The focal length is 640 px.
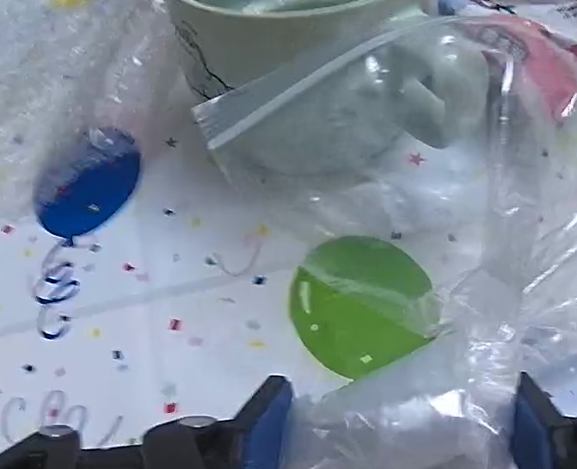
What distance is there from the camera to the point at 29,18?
12.54 inches

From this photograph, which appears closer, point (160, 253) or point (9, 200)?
point (160, 253)

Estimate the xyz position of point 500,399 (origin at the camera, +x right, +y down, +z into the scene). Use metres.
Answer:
(0.042, 0.034, 0.123)

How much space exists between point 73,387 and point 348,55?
124 mm

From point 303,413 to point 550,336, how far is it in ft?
0.277

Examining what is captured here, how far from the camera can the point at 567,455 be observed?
0.093 m

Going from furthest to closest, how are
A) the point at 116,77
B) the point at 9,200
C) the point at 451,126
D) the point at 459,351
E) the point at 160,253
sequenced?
the point at 116,77
the point at 9,200
the point at 160,253
the point at 451,126
the point at 459,351

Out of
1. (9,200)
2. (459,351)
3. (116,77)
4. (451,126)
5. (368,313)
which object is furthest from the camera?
(116,77)

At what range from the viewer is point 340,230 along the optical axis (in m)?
0.205

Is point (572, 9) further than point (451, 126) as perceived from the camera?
Yes

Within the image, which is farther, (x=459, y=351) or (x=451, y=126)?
(x=451, y=126)

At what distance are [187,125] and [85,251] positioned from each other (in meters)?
0.065

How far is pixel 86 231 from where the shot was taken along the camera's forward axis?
22.1cm

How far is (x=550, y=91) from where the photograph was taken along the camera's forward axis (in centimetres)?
18.8

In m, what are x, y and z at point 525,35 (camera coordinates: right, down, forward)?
(0.076, -0.066, 0.193)

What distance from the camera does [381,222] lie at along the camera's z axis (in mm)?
201

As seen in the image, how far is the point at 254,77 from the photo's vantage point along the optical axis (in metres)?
0.176

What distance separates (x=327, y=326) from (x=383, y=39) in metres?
0.082

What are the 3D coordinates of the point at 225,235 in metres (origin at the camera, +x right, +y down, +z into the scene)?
(-0.021, 0.000, 0.212)

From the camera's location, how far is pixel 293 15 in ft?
0.523

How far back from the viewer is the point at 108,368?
187 millimetres

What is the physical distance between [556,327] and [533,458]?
0.257 feet

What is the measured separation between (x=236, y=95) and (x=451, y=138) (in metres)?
0.060
